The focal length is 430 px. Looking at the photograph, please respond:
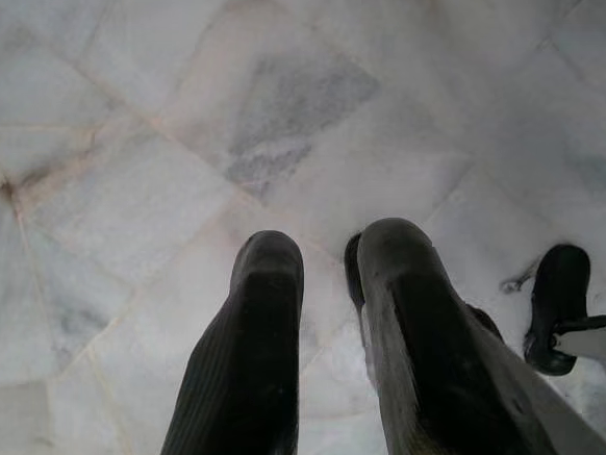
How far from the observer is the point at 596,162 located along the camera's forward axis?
0.616m

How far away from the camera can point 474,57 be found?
61.3cm

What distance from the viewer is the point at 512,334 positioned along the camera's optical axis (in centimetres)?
63.9

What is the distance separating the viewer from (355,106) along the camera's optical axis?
62.6 centimetres

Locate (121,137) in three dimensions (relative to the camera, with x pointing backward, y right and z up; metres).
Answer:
(-0.644, -0.278, 0.137)

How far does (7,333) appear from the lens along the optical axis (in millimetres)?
678

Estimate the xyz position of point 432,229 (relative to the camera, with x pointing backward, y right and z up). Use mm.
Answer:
(-634, 194, -3)

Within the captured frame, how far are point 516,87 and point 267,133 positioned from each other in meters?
0.371

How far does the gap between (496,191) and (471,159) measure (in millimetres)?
60

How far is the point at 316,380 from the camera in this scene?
0.660m

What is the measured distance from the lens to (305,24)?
2.040ft

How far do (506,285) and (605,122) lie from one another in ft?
0.907

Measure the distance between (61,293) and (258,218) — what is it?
33.9 centimetres

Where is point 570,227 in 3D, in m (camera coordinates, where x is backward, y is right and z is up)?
(-0.624, 0.397, 0.000)

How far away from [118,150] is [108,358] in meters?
0.331

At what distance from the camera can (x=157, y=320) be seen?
2.180 ft

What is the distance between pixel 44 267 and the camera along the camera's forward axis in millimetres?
666

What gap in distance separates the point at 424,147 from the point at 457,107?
74 mm
